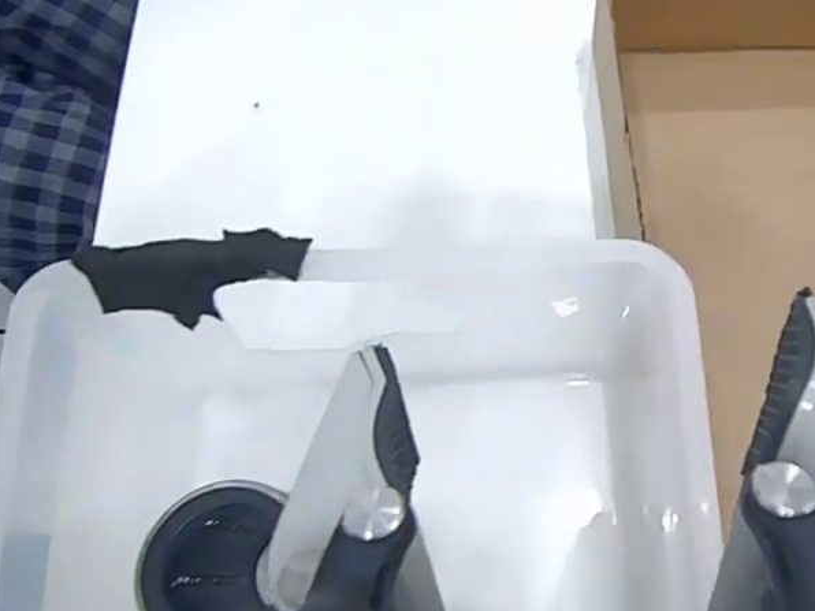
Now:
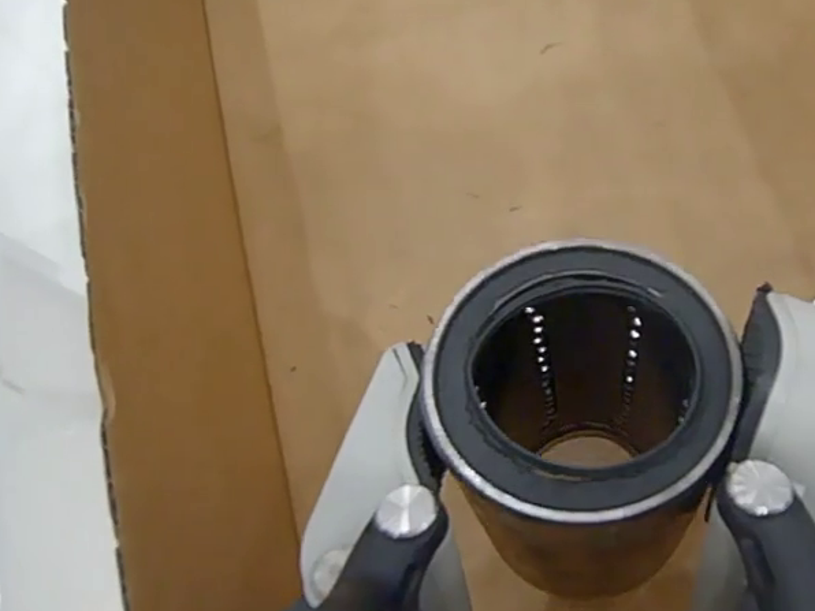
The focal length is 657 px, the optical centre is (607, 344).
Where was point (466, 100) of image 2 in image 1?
[777, 237]
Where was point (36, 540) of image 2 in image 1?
[451, 457]
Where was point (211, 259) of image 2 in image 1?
hidden
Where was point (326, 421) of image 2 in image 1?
hidden
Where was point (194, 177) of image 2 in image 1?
hidden
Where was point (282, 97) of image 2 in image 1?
[657, 202]
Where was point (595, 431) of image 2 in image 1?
out of view
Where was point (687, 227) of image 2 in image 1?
out of view
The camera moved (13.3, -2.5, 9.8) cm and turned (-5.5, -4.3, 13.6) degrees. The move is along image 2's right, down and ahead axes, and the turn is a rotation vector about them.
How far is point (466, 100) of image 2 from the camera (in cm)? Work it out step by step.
Same point in image 1: (777, 237)
Lens distortion: small
With the camera's turn undone = (777, 237) rotated by (5.5, 4.3, -13.6) degrees = (796, 123)
Parallax in x = 796 − 466 = 330 px
Pixels from centre = 796 − 607 = 189 px
Depth = (focal length × move right − pixels from centre × move ahead) ÷ parallax = (657 × 13.3 − 189 × 9.8) ÷ 330 = (8738.1 − 1852.2) ÷ 330 = 6885.9 ÷ 330 = 20.9 cm
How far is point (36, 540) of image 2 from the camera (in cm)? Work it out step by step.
Same point in image 1: (451, 457)
Lens distortion: too large to triangulate
Depth by eye ≈ 18.6 cm
